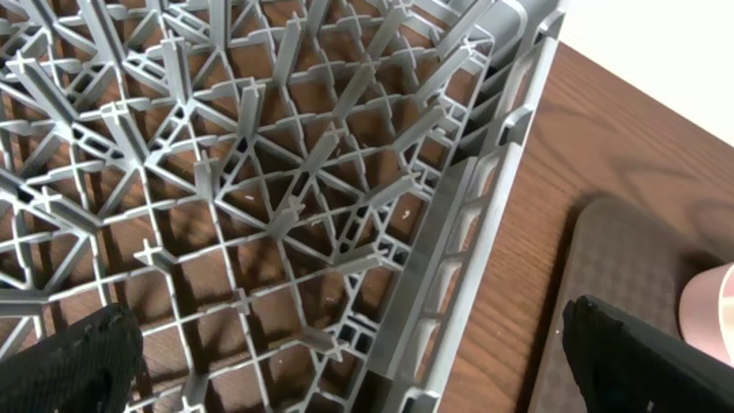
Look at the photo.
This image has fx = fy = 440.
How much reach is still needed along the approach axis to get level with the grey plastic lattice dish rack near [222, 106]? Report lengths in m. Number only.
0.247

By how much, and which way, is the grey plastic lattice dish rack off to the side of the gripper? Report lengths in m. Number only. Positive means left.
0.092

